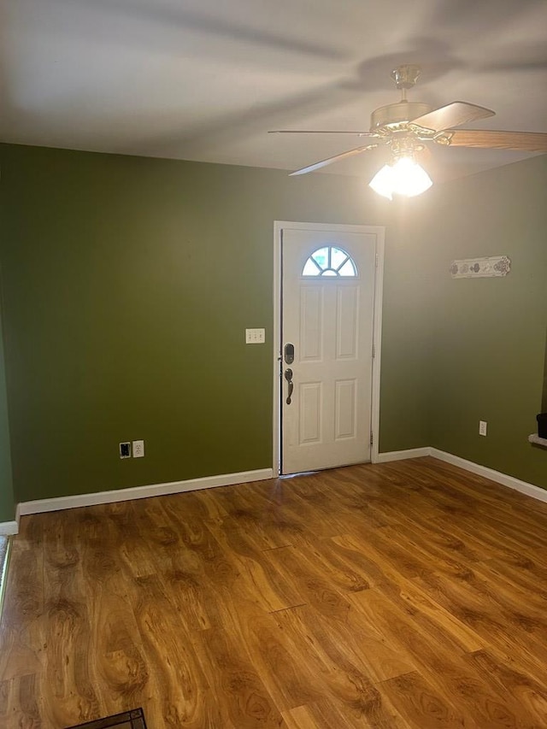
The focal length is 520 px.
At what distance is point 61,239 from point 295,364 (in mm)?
1949

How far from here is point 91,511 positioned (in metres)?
3.61

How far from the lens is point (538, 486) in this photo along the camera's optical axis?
149 inches

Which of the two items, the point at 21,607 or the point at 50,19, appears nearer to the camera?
the point at 50,19

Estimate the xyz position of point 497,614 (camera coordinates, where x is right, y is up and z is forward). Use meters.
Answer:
(1.05, -1.17, 2.43)

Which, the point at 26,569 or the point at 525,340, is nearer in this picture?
the point at 26,569

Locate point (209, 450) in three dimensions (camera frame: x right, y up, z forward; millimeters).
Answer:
(-493, -668, 4020)

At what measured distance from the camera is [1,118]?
2789mm

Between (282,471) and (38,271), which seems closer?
(38,271)

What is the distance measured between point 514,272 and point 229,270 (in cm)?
213

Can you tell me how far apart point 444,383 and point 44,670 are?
364 cm

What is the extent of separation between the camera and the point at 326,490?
3982 millimetres

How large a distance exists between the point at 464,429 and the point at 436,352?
0.72 m

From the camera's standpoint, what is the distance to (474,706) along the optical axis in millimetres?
1901

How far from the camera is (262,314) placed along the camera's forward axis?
406 cm

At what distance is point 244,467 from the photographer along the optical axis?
13.6 ft

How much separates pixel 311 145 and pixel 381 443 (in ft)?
8.49

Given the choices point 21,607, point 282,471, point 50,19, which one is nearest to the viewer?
point 50,19

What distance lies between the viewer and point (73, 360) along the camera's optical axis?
357 centimetres

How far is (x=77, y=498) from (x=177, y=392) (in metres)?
1.01

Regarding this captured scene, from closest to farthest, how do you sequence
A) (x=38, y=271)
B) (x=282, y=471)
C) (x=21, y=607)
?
(x=21, y=607) < (x=38, y=271) < (x=282, y=471)

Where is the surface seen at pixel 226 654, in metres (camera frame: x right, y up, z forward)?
(-0.20, -1.22, 2.19)

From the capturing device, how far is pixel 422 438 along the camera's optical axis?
4.79 meters
